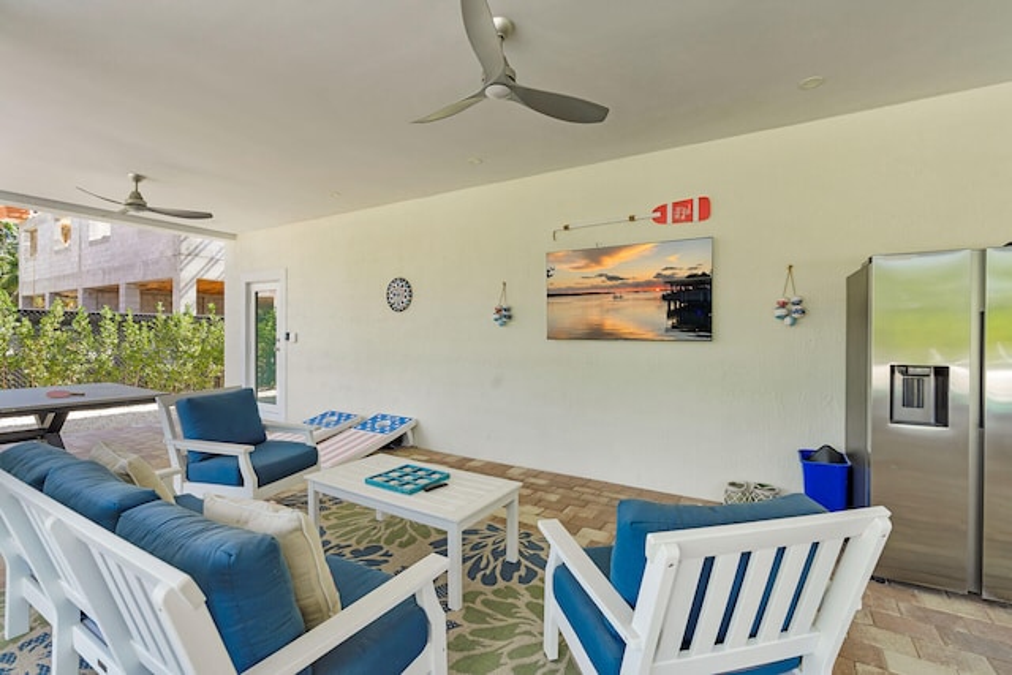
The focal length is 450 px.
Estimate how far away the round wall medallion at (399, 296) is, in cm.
490.2
